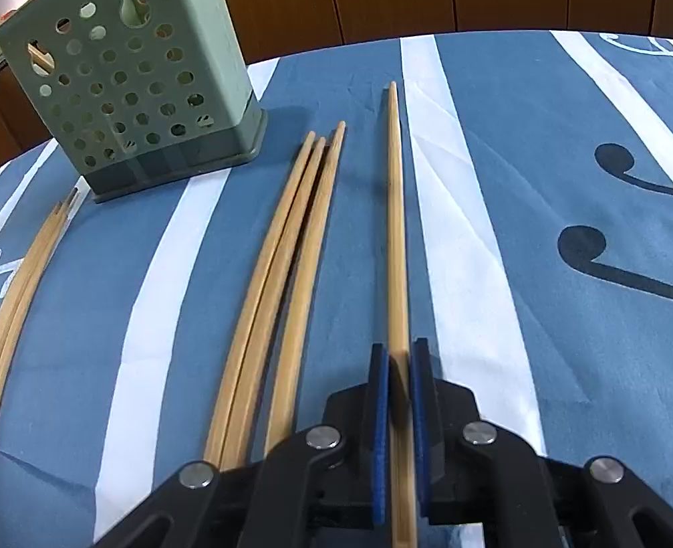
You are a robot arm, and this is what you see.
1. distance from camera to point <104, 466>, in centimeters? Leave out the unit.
13
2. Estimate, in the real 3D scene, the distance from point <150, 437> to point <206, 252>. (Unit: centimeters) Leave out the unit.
9
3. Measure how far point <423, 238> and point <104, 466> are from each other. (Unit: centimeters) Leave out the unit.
16
